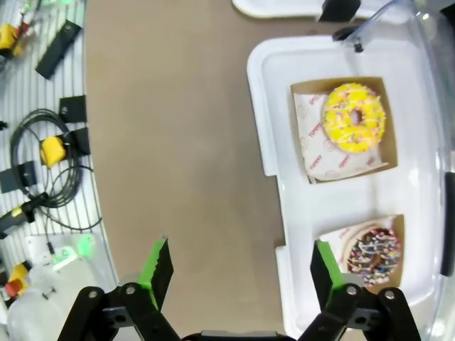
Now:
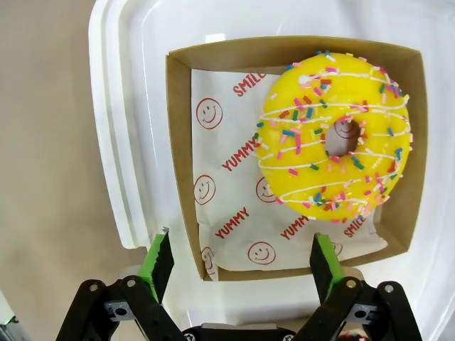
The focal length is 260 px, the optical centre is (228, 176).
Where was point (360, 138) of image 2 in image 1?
[362, 116]
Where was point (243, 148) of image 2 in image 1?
[315, 127]
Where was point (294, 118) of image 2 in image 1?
[339, 107]
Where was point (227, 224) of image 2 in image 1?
[313, 163]
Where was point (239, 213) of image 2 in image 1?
[318, 157]
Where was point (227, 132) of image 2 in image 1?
[309, 120]
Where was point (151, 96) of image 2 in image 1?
[275, 105]
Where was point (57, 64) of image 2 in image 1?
[214, 88]
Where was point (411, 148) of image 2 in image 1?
[385, 118]
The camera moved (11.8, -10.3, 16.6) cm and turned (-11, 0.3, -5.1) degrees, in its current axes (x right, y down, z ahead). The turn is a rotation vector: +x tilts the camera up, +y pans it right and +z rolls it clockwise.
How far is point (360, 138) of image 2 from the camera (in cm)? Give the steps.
Match in image 1: (362, 116)
Lens distortion: too large to triangulate
Depth by eye ≈ 13.1 cm
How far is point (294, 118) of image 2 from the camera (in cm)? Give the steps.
Match in image 1: (339, 107)
Lens distortion: too large to triangulate
Depth by eye ≈ 11.8 cm
